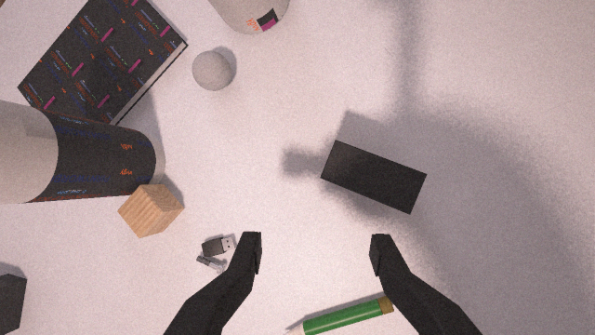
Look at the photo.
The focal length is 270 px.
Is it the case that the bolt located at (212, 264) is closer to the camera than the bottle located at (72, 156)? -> no
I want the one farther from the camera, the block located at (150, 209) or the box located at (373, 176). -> the block
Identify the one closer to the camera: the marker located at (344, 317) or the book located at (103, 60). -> the marker
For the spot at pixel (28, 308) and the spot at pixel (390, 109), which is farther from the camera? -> the spot at pixel (28, 308)
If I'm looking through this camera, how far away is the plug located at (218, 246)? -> 27.1 centimetres
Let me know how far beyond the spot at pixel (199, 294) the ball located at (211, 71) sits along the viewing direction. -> 13.2 centimetres
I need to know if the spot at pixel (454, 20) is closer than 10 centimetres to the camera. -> no
